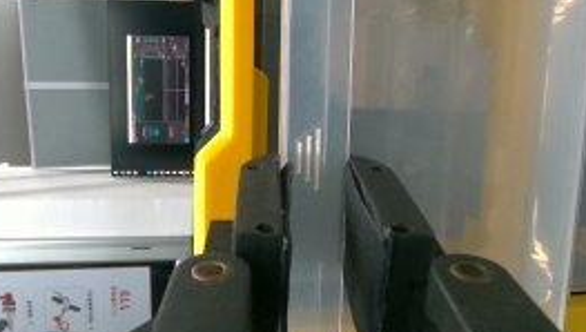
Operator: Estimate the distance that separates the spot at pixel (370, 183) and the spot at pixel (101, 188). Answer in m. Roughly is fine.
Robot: 1.4
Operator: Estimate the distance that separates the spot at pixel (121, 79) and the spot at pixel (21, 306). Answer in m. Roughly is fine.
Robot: 0.8
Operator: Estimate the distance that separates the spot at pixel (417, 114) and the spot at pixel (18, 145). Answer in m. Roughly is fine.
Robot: 3.4
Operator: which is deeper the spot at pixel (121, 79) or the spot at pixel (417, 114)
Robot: spot at pixel (121, 79)
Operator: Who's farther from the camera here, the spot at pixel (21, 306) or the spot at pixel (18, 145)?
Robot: spot at pixel (18, 145)
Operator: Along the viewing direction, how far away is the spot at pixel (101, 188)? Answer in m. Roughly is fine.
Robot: 1.4
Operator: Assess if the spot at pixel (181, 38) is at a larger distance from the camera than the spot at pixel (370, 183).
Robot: Yep.
